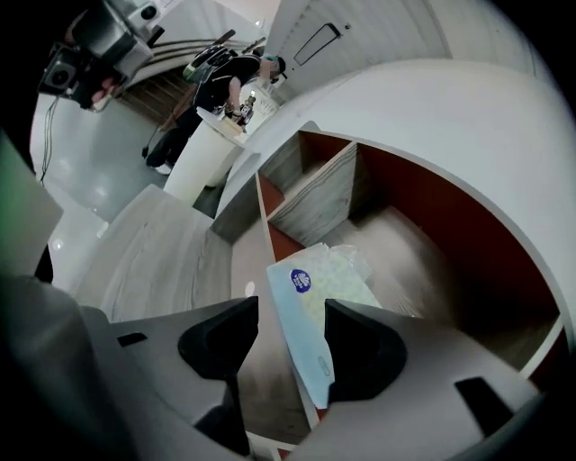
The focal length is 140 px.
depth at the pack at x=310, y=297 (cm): 11.3
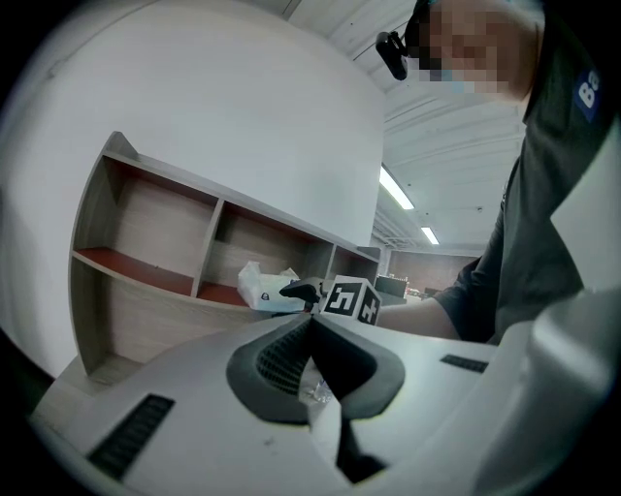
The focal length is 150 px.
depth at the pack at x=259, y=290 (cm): 29.7
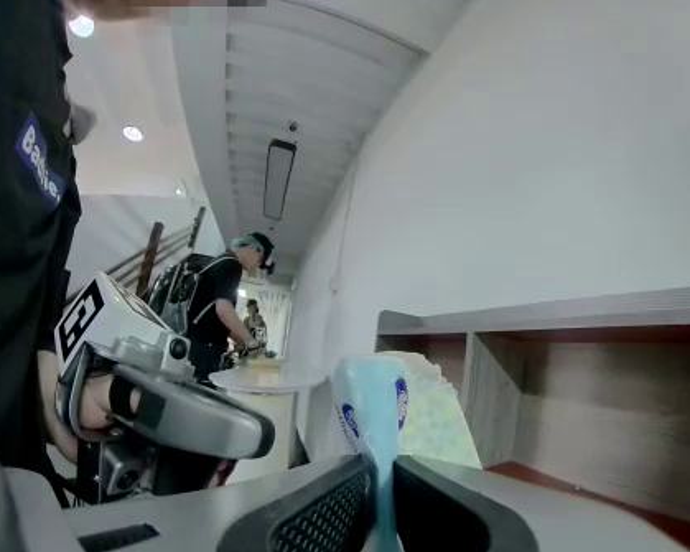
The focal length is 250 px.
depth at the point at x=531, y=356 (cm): 31.4
